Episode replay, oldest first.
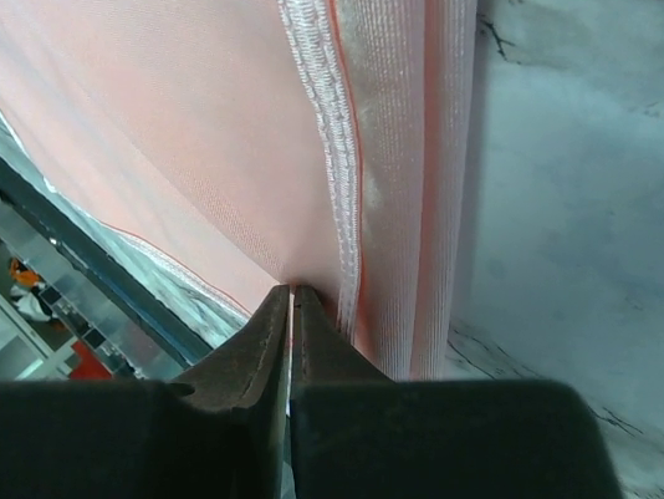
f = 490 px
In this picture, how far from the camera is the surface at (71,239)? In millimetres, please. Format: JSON {"estimate_mm": 385}
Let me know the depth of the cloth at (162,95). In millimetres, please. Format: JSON {"estimate_mm": 125}
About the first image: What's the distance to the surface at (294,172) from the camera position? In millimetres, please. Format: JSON {"estimate_mm": 110}
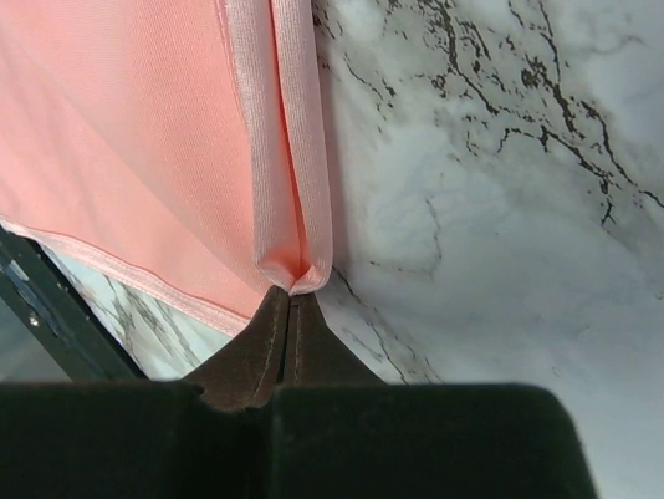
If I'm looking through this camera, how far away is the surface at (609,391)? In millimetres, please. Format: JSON {"estimate_mm": 115}
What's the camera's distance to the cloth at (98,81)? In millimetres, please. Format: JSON {"estimate_mm": 145}
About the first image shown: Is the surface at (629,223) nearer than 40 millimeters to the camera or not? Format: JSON {"estimate": false}
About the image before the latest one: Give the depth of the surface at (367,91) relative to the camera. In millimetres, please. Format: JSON {"estimate_mm": 76}
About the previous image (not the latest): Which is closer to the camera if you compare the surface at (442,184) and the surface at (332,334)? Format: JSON {"estimate": "surface at (442,184)"}
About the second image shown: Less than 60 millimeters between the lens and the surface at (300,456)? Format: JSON {"estimate": true}
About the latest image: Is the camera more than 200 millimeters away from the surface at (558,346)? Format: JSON {"estimate": false}
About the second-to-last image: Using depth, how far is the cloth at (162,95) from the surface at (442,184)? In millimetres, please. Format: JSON {"estimate_mm": 82}
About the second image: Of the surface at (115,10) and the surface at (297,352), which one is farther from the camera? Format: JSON {"estimate": "surface at (115,10)"}
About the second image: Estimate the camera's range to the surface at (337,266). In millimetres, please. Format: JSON {"estimate_mm": 142}
